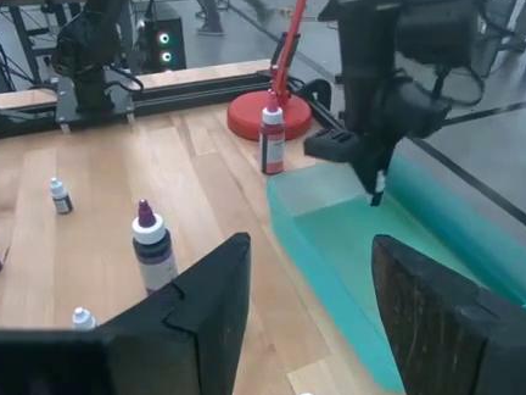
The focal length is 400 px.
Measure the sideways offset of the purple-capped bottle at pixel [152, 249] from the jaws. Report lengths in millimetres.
121 millimetres to the left, approximately.
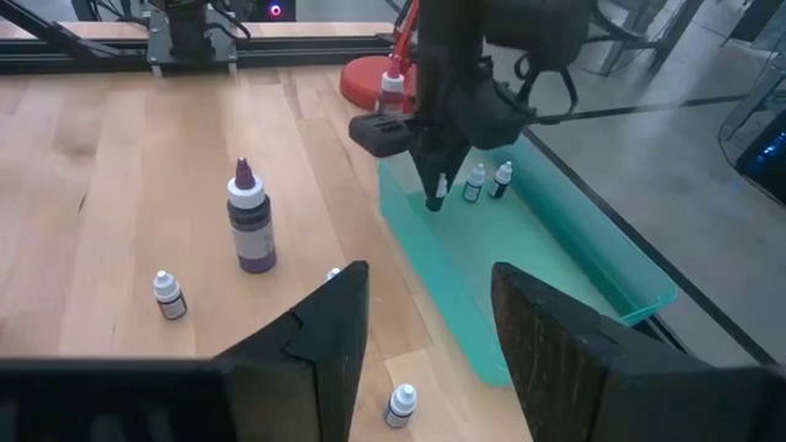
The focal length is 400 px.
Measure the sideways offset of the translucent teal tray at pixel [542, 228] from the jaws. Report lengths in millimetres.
164 millimetres to the right, approximately.
